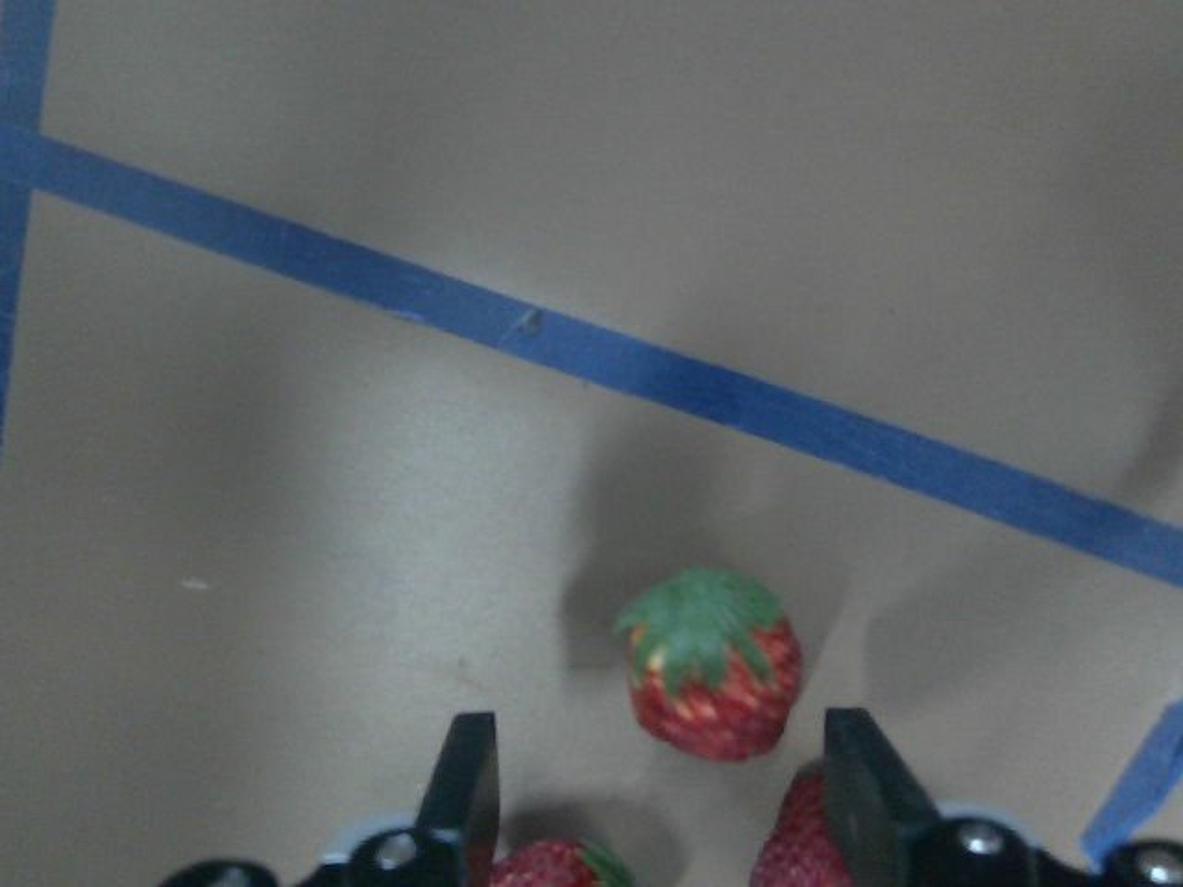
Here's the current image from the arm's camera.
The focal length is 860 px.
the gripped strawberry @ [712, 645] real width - 2.9 cm
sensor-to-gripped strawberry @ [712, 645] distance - 13.9 cm
